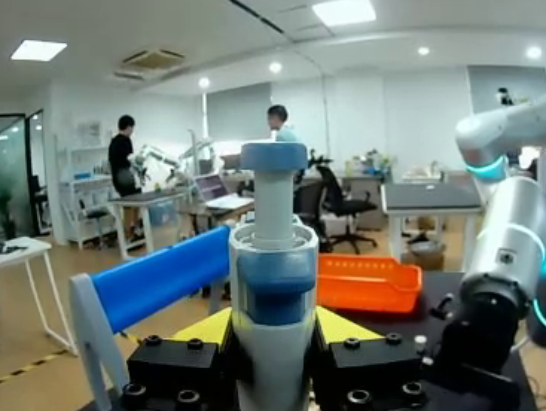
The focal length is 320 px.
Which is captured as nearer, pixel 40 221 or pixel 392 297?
pixel 392 297

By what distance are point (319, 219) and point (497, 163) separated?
168.7 centimetres

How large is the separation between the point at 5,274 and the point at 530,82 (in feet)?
27.54

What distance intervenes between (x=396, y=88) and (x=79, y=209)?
5.36 metres

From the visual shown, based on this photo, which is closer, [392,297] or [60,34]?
[392,297]

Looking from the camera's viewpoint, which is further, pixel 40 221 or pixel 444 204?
pixel 40 221

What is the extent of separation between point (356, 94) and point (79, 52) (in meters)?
4.34

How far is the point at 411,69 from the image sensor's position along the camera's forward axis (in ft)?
15.32

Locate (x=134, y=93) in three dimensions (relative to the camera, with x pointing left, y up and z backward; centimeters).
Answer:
(247.8, 199.1, -501.9)

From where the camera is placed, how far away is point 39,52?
2613 millimetres

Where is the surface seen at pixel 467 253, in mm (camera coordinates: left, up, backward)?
(-1328, -343, -1853)

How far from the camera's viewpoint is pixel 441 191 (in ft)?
7.80

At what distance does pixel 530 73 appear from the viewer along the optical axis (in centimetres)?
383.1

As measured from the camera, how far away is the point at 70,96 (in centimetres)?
398.7

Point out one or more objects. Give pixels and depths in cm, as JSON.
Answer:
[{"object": "pipette", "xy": [271, 313], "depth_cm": 8.5}]

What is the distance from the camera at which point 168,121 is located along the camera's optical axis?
227.87 inches

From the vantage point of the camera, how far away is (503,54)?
3.48 m

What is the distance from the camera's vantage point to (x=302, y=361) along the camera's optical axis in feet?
0.29
